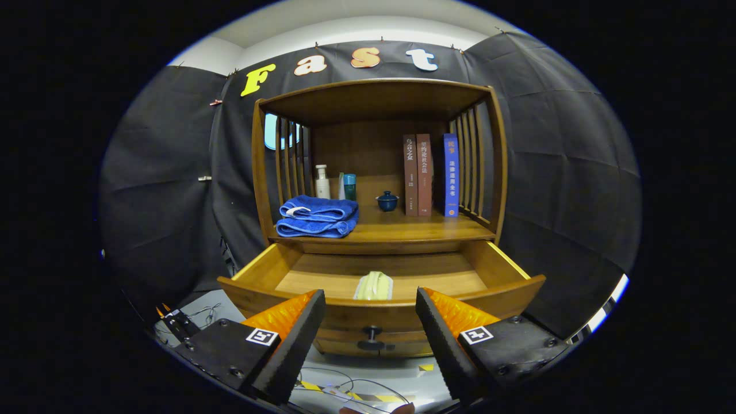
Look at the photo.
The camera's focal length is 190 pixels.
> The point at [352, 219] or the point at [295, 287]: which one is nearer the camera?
point at [295, 287]
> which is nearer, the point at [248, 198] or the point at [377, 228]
point at [377, 228]
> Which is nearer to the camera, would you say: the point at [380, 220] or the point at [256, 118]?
point at [256, 118]
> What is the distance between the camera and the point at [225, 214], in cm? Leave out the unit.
103.9
